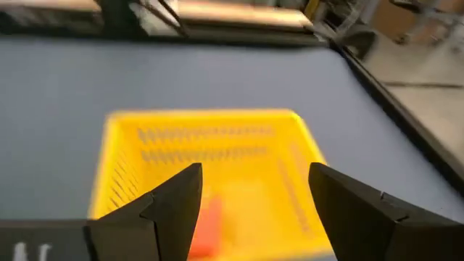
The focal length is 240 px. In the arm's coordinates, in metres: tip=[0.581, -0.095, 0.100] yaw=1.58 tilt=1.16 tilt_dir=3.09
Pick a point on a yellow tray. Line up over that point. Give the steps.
Yellow tray: at (254, 146)
Going straight down, the gripper lands at: (229, 244)
Offset right in the picture ≈ 0.019 m
Offset up in the picture ≈ 0.080 m
Picture right, in the arm's axes = (cos(yaw), sin(yaw)) = (cos(1.58), sin(1.58)) = (-0.009, 1.000)
Picture up, in the arm's axes = (-sin(yaw), cos(yaw)) = (-1.000, -0.009)
Move = offset right × picture right + offset up × picture up = 0.019 × (-0.009, 1.000) + 0.080 × (-1.000, -0.009) = (-0.080, 0.018) m
Goal = tip + move = (0.581, -0.095) + (-0.080, 0.018) = (0.501, -0.077) m
Distance to move = √((-0.080)² + 0.018²) = 0.082 m
Lined up to begin with (within 0.02 m)? 0.082 ≥ 0.02, so no
